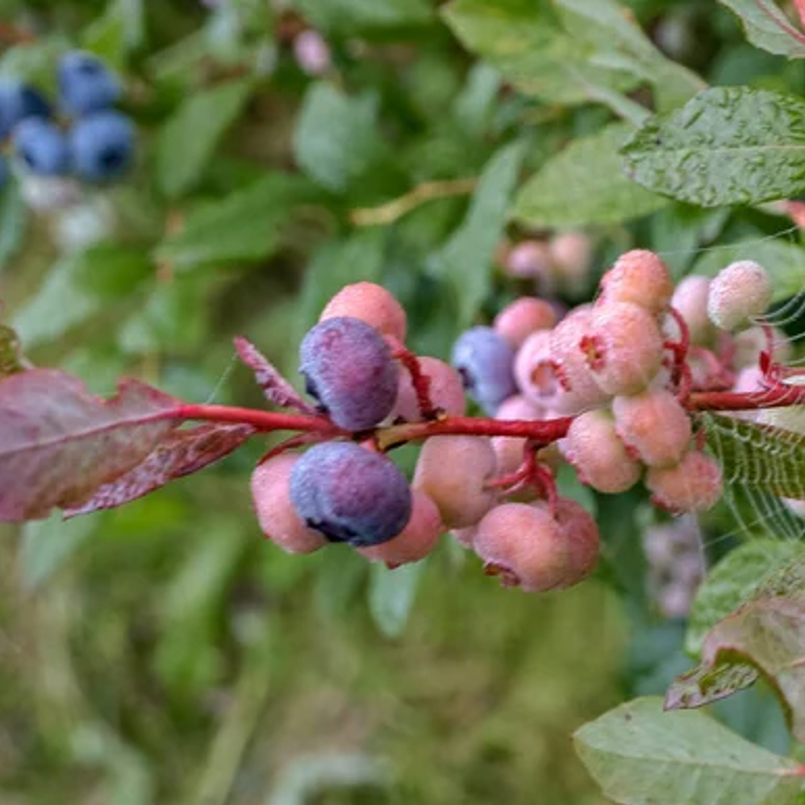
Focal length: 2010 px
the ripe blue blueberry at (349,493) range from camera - 19.6 centimeters
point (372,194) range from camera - 36.5 centimeters
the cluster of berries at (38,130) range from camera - 39.4 centimeters
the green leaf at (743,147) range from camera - 24.3 centimeters
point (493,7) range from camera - 31.9 centimeters
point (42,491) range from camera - 19.0 centimeters
